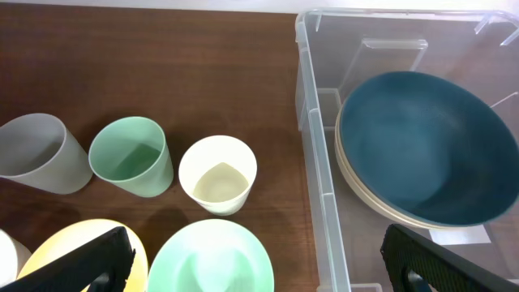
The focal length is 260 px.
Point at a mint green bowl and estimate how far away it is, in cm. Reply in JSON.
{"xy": [212, 259], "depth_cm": 29.9}
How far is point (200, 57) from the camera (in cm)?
46.2
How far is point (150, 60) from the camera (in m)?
0.454
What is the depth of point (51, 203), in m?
0.325
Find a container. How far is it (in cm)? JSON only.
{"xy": [359, 44], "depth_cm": 34.9}
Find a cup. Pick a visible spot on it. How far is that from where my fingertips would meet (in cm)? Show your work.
Where the fingertips would meet: at (257, 239), depth ≈ 9.5 cm
Cup: at (128, 153), depth ≈ 32.7 cm
Ahead = object depth - fingertip depth = 32.7 - 9.5 = 23.2 cm
Right of the fingertips ≈ -16.3 cm
Down from the fingertips ≈ -2.5 cm
Distance = sqrt(ahead^2 + right^2 + down^2) = sqrt(23.2^2 + (-16.3)^2 + (-2.5)^2) = 28.5 cm
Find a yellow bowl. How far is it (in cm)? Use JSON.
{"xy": [76, 234], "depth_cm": 27.1}
